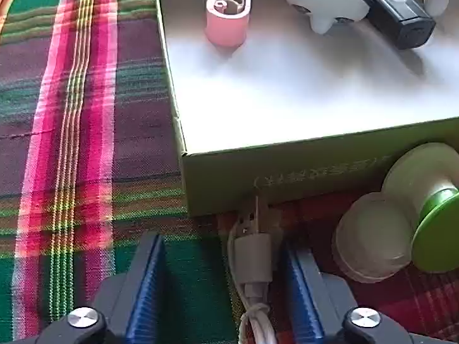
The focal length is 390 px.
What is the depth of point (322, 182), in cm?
12.8
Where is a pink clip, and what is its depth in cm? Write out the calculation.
Location: (227, 23)
Edge pixels: (206, 11), (249, 15)
Span in the image = √((249 - 206)² + (15 - 11)²) = 43 px
Actual span ≈ 2.0 cm
Depth = focal length · actual span / span in the image = 390 · 2.0 / 43 = 18.1 cm
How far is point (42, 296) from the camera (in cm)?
11.5
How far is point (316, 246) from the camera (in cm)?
12.7
